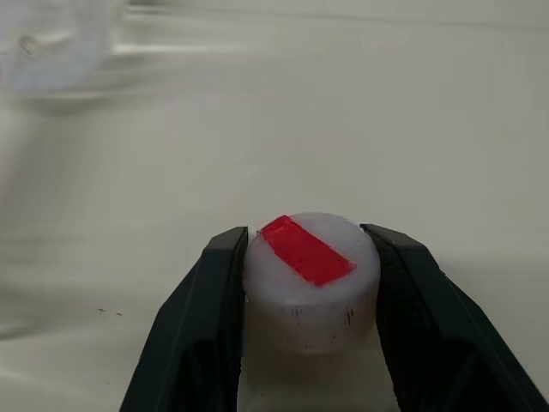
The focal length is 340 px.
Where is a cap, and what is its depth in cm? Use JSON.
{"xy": [310, 279], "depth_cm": 7.6}
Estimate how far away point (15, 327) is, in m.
0.091
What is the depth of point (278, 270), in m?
0.079
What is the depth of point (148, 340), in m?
0.063
